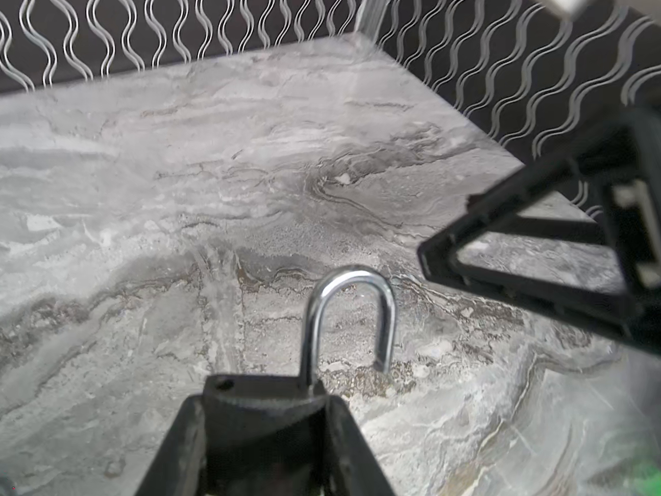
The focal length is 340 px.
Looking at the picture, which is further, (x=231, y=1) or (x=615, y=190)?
(x=231, y=1)

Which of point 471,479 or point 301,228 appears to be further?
point 301,228

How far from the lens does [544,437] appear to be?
1.159ft

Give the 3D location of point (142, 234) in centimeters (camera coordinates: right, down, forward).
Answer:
(-20.1, -1.4, 33.4)

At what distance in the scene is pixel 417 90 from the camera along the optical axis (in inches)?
25.23

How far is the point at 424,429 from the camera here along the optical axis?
12.73 inches

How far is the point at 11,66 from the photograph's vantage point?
389 millimetres

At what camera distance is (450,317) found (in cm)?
39.5

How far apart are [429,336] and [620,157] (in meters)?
0.29

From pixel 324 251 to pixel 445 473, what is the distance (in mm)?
211

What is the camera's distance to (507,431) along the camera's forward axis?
34.6cm

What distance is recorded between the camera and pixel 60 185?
33.4 centimetres

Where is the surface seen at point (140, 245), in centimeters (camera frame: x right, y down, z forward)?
(-19.9, -0.3, 32.7)

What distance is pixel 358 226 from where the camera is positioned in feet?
1.40

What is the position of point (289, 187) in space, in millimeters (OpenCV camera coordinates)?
(-55, -74, 430)

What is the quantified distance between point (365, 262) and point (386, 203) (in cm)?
9.8

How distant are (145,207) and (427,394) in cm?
33.6

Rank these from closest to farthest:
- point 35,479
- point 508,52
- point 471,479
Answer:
point 35,479 < point 471,479 < point 508,52

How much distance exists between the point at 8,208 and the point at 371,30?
72.8 centimetres

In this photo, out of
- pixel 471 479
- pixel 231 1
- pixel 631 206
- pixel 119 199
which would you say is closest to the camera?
pixel 631 206

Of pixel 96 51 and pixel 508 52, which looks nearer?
pixel 96 51

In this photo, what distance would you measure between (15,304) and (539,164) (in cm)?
37.9

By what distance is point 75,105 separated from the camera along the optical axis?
400 mm
